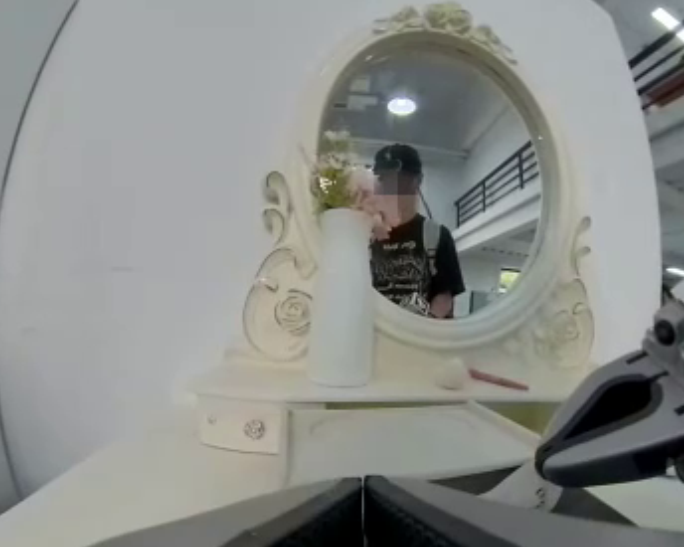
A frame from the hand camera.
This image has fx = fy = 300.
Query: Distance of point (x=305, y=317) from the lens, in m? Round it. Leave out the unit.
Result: 0.46
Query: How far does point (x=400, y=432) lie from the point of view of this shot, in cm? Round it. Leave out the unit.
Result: 27
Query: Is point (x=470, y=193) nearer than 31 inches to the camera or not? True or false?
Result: true
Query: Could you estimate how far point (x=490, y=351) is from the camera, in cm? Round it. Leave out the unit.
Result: 48
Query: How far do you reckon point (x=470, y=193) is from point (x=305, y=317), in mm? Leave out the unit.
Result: 384
